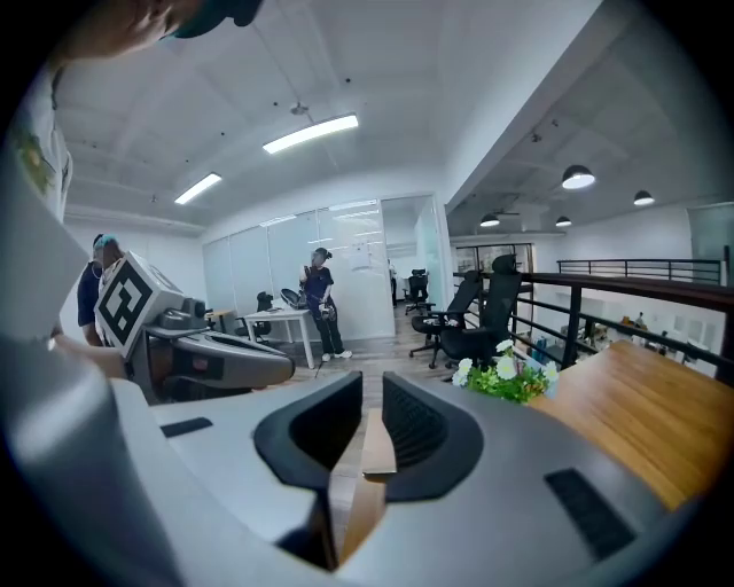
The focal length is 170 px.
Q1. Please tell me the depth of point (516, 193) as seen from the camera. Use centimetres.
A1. The depth is 372.7 cm.

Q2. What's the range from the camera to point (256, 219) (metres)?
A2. Roughly 3.017 m from the viewpoint.

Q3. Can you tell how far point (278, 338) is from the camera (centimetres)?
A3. Around 308.1 cm.

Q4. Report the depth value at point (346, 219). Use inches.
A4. Somewhere near 110.1 in.

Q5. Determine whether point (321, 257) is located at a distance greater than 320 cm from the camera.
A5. No.

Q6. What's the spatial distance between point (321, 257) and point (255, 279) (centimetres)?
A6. Approximately 198.2 cm.

